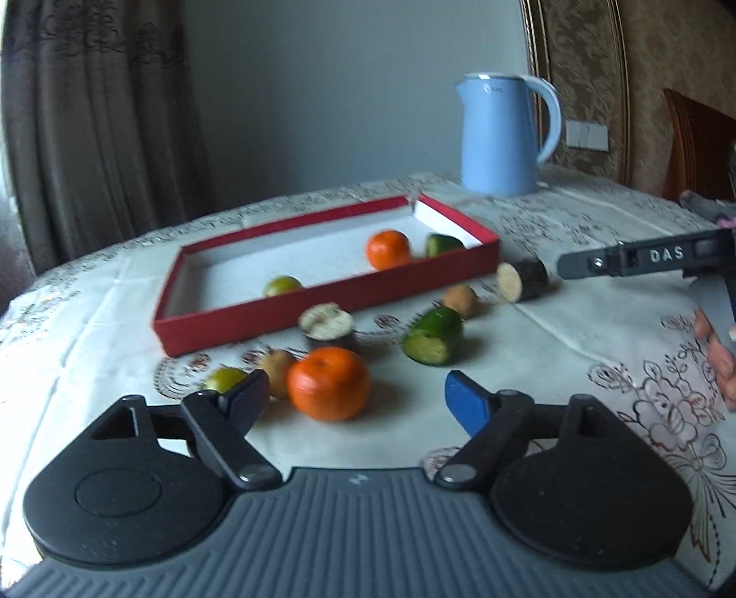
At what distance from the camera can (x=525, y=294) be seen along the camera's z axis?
0.862 ft

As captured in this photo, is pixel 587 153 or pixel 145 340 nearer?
pixel 145 340

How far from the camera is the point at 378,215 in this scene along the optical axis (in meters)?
0.451

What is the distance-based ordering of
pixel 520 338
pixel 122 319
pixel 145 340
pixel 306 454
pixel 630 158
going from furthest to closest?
pixel 630 158, pixel 122 319, pixel 145 340, pixel 520 338, pixel 306 454

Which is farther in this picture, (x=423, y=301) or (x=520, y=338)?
(x=423, y=301)

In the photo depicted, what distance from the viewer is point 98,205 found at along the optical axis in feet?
2.243

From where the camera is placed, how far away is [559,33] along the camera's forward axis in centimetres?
73.5

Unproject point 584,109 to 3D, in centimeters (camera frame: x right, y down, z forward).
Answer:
(76.1, -61.5, 84.7)

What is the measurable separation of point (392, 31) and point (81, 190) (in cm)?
107.9

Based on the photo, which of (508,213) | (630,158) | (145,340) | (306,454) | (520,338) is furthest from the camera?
(630,158)

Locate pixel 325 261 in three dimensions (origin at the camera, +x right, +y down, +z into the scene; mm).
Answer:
(-36, -32, 370)

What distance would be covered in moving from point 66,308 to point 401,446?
46.3 cm

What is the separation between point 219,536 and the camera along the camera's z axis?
4.2 cm

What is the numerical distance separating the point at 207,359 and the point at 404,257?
0.197m

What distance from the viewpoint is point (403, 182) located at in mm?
693

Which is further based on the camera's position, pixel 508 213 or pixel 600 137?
pixel 600 137

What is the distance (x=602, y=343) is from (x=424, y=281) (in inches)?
6.21

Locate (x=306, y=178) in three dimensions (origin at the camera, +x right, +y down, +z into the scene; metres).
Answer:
(-0.195, -0.425, 1.229)

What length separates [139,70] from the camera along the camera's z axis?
2.673 ft

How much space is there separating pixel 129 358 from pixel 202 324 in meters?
0.088

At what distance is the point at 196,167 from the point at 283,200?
2.620ft

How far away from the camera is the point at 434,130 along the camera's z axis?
1099mm

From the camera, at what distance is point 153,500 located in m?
0.046
